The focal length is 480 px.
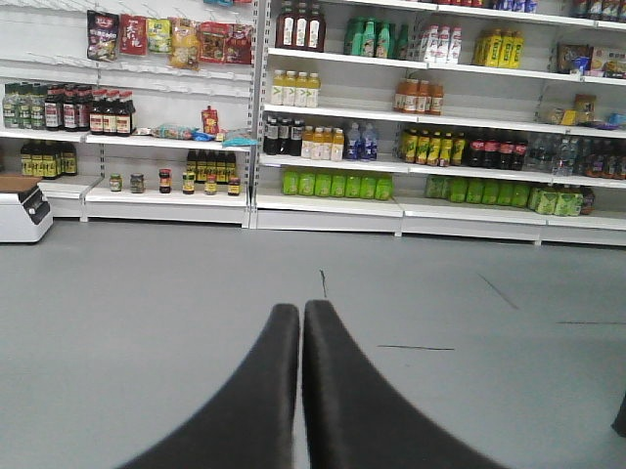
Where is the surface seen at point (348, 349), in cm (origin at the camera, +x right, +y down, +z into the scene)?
(1.0, 2.9, 10.3)

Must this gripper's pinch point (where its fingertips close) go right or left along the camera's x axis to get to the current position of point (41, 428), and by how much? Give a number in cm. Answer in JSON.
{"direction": "left", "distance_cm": 67.8}

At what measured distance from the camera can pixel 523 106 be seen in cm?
300.3

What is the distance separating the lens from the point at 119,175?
283.1 centimetres

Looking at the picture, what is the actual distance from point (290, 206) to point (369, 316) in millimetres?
969

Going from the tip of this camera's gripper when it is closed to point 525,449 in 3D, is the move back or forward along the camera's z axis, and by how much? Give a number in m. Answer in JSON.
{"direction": "forward", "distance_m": 1.202}

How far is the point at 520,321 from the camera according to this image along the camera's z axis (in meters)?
2.008

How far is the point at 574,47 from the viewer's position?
2.838 metres

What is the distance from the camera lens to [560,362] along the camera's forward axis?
5.737ft

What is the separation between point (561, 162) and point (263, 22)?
1.915m

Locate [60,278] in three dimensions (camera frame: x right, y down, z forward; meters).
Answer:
(-1.025, 0.274, 2.061)

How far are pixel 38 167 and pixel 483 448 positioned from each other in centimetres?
257.9

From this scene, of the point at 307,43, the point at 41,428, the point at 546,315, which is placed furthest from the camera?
the point at 307,43

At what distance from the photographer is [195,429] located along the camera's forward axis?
0.219ft

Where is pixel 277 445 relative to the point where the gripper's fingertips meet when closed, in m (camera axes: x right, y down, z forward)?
(-0.004, 0.003, -0.050)

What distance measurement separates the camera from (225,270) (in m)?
2.279

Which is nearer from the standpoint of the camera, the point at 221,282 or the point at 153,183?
the point at 221,282

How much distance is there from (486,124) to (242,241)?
153.2cm

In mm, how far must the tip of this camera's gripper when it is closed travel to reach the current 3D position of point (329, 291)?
1992

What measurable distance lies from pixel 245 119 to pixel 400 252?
1195 mm

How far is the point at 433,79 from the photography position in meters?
2.884

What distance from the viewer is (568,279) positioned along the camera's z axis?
2.466 meters

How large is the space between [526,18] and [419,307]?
1683 mm

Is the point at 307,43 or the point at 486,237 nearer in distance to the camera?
the point at 307,43

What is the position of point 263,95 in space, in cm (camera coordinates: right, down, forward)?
(-22.6, -68.5, 278.7)

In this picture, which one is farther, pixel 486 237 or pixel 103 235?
pixel 486 237

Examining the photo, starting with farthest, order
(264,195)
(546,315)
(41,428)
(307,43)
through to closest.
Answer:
(264,195) > (307,43) > (546,315) > (41,428)
